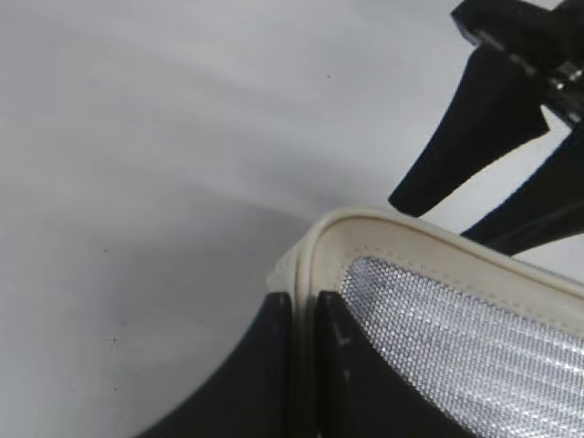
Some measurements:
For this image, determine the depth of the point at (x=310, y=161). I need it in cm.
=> 31.1 centimeters
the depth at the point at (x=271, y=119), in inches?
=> 12.6 inches
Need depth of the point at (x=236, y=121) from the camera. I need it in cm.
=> 31.5 centimeters
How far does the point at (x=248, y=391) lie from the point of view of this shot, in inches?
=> 2.9 inches
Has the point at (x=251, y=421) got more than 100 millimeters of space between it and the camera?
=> no
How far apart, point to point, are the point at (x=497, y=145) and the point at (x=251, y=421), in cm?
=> 15.9 centimeters
